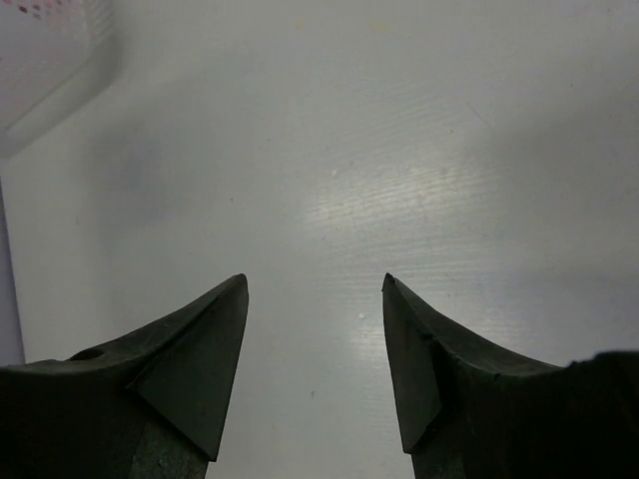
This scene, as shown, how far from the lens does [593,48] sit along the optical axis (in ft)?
0.67

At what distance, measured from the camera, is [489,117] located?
0.23 m

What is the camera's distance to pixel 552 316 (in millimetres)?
223

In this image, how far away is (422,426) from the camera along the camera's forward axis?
0.09 meters

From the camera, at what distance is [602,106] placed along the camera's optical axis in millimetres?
204

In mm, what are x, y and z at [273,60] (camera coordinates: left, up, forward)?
(44, 143, 316)

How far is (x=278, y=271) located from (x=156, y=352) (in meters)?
0.25

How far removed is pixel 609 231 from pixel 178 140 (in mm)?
357

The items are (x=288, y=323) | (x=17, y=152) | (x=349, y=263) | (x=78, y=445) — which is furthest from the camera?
(x=17, y=152)

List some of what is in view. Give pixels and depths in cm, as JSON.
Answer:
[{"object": "table", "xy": [399, 150], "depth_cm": 26.5}]

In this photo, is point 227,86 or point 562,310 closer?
point 562,310

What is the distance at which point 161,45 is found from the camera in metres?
0.39

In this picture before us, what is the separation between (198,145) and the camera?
36.9 centimetres

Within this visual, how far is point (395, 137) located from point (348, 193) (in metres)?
0.05

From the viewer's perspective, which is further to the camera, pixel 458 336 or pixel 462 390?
pixel 458 336

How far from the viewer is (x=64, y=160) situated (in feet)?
1.67

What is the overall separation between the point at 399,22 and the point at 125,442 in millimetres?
274

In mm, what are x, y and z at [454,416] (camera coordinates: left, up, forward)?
(-21, -30, 64)
